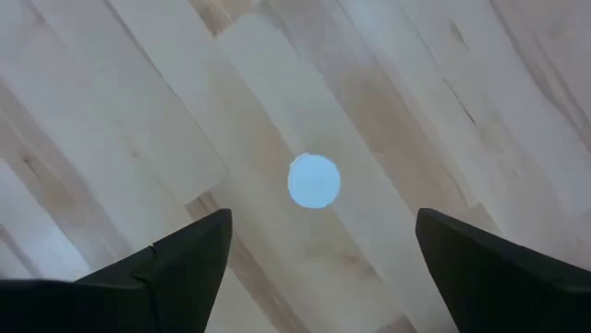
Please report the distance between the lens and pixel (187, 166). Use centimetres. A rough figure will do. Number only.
21
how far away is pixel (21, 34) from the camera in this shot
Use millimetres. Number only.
204
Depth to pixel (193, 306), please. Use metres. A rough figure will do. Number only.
0.08
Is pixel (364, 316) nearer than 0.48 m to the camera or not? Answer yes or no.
yes
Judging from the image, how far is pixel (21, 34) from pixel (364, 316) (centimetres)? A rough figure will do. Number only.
31
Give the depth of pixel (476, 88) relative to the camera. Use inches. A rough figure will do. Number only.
8
